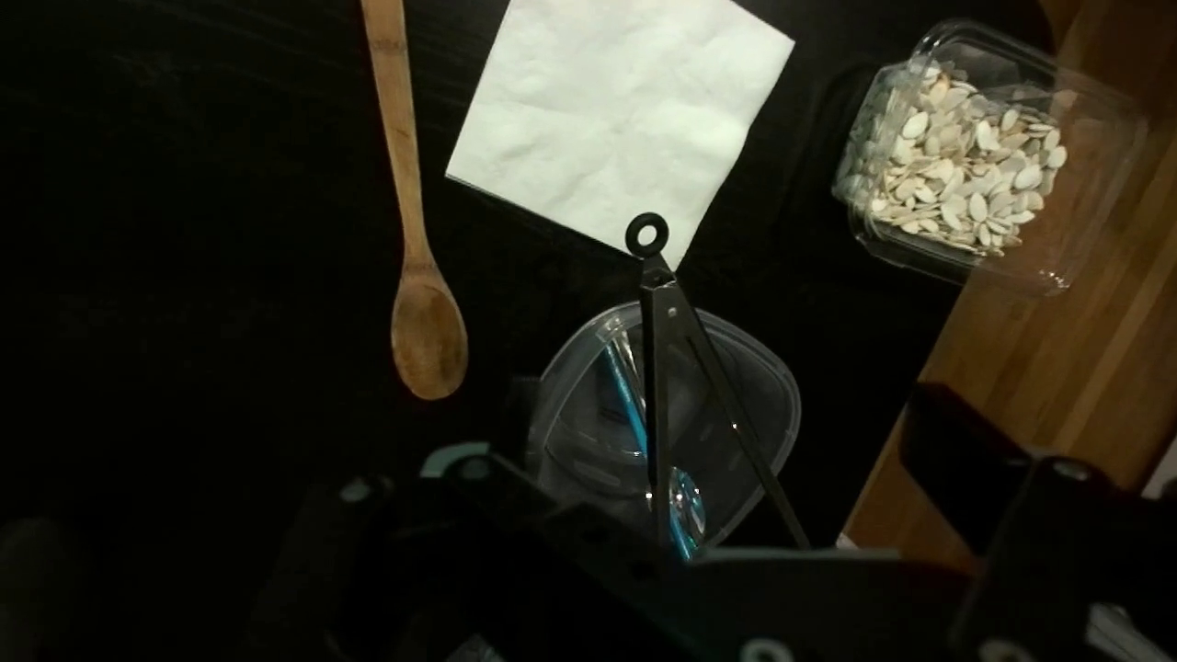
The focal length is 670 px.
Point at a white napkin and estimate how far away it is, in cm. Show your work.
Position in the image: (627, 84)
Edge pixels: (492, 47), (738, 152)
Span in the image = sqrt((738 - 492)^2 + (152 - 47)^2) = 267 px
Physical span ≈ 16.7 cm
Distance from the camera = focal length * physical span / span in the image = 670 * 16.7 / 267 = 41.9 cm
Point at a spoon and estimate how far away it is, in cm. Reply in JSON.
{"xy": [430, 352], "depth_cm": 42.9}
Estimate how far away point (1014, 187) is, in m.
0.465
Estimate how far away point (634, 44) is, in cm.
40.4
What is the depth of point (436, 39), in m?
0.380
